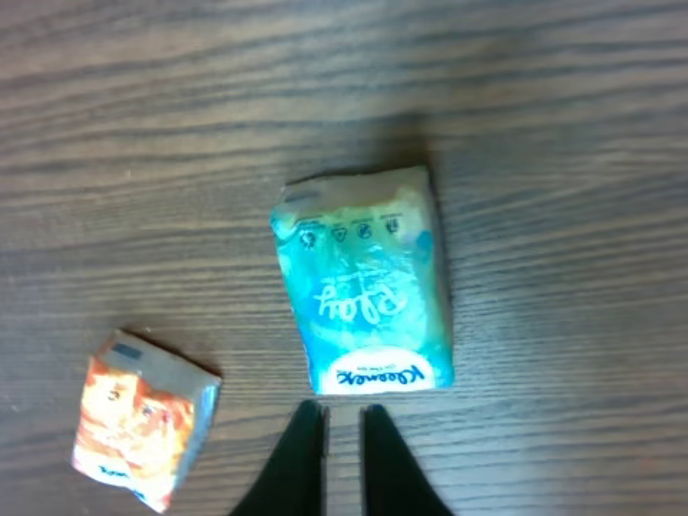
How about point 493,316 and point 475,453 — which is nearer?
point 493,316

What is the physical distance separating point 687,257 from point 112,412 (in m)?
0.223

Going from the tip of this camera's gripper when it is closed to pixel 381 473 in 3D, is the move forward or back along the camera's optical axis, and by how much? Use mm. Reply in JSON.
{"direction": "back", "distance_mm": 31}

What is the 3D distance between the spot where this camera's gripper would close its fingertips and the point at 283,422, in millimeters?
136

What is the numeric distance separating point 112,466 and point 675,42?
0.258m

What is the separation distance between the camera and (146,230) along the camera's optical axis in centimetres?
18.4

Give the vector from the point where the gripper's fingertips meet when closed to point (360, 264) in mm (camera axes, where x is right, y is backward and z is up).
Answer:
(3, -43, 32)

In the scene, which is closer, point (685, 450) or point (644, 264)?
point (644, 264)

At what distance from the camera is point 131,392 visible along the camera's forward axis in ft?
0.627

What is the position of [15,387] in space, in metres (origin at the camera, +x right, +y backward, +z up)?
(-0.171, -0.244, -0.067)

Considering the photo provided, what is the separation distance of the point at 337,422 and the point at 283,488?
0.522ft

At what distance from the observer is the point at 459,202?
0.514ft

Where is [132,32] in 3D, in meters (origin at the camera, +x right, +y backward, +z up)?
(-0.068, -0.151, 0.073)

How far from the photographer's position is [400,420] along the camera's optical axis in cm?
20.6

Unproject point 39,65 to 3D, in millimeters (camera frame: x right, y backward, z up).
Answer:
(-105, -162, 67)

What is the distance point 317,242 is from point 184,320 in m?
0.094

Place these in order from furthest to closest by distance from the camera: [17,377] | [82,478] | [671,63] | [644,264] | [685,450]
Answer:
[82,478]
[17,377]
[685,450]
[644,264]
[671,63]

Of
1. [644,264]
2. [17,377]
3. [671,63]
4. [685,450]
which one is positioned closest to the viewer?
[671,63]

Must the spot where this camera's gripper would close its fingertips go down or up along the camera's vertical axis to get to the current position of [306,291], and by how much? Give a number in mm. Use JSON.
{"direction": "up", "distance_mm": 24}

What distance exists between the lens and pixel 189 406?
0.193 meters

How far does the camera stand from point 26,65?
0.163m

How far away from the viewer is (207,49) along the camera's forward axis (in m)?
0.149

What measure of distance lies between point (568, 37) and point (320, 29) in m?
0.072

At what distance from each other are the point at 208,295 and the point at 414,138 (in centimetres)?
10.5

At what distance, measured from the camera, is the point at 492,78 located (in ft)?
0.451

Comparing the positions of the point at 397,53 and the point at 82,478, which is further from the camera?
the point at 82,478

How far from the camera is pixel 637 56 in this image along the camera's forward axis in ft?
0.420
